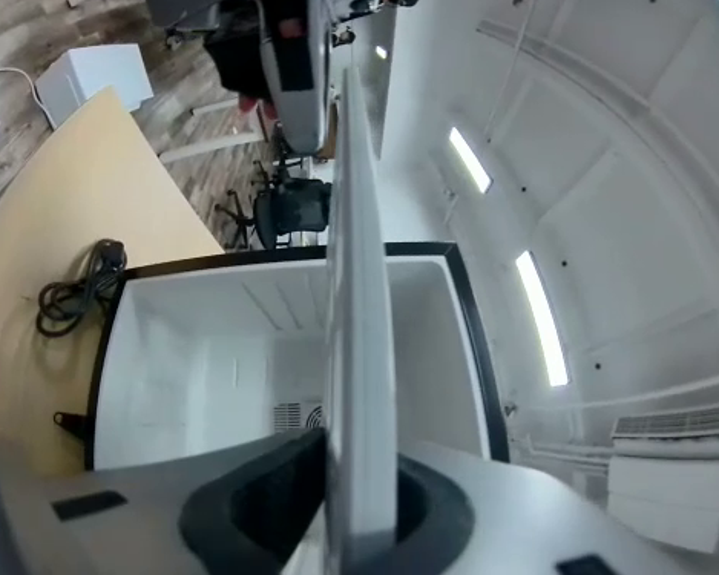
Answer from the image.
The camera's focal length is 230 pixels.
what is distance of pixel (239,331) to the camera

Around 376 mm.

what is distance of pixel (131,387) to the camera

Around 195 mm.

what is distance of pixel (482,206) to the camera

Around 3094 mm.

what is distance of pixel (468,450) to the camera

Around 184 mm.

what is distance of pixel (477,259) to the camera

Around 3159 mm.

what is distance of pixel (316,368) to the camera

Around 389 mm.

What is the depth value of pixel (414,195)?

Estimated at 4134 mm.

